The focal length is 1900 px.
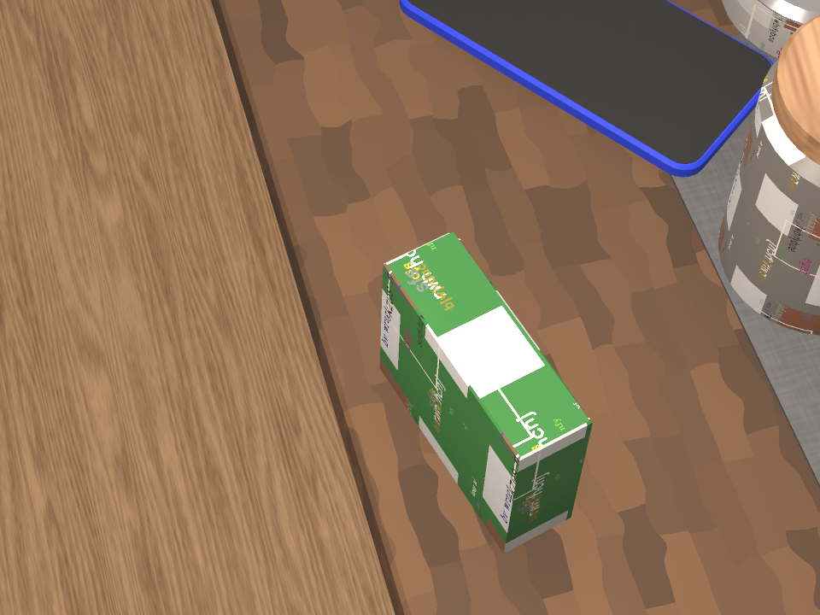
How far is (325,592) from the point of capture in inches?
57.20

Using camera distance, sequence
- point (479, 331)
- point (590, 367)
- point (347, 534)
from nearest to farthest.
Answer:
point (479, 331), point (590, 367), point (347, 534)

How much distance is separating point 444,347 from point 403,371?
0.186 feet

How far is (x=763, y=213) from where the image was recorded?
71.5 centimetres

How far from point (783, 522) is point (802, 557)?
0.050 ft

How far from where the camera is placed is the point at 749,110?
0.813m

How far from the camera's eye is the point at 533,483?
0.666 m

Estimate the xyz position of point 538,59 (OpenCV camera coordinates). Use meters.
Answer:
(0.056, -0.107, 0.821)

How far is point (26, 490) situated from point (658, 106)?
2.712ft

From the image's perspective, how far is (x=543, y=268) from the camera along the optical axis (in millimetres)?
775

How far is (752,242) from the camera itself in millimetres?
733

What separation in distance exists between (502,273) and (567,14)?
0.440 ft

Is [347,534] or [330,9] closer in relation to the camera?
[330,9]

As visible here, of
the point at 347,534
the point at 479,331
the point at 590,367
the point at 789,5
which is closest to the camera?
the point at 479,331

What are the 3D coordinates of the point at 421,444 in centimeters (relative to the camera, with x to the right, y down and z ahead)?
(0.4, 5.3, 73.0)

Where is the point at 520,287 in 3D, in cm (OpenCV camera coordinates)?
(4.5, -0.8, 77.0)

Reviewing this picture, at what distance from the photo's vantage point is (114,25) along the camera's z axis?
1.746 meters

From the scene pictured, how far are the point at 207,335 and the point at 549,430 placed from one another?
948 millimetres

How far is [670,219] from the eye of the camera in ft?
2.592

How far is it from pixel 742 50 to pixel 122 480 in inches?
31.75

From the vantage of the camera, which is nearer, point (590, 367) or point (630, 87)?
point (590, 367)

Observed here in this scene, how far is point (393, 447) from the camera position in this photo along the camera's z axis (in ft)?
2.392
